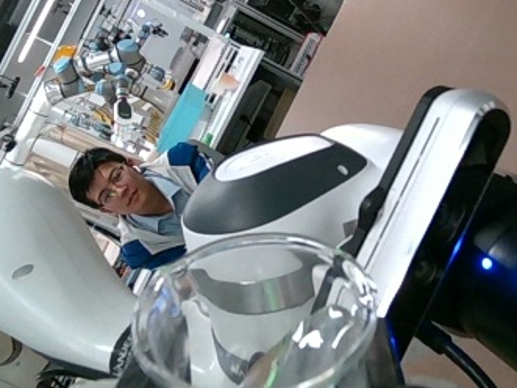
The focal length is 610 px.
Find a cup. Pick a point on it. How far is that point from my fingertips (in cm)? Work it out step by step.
Where the fingertips would meet: pixel (271, 343), depth: about 16.4 cm
Cup: pixel (253, 330), depth: about 15.3 cm
Forward = object depth - fingertip depth = 15.3 - 16.4 = -1.1 cm
Right of the fingertips: about -0.4 cm
Down from the fingertips: about -0.7 cm
Distance = sqrt(forward^2 + right^2 + down^2) = sqrt((-1.1)^2 + (-0.4)^2 + (-0.7)^2) = 1.4 cm
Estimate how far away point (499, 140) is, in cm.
24.7
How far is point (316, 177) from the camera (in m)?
0.336
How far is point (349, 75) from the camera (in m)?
1.185
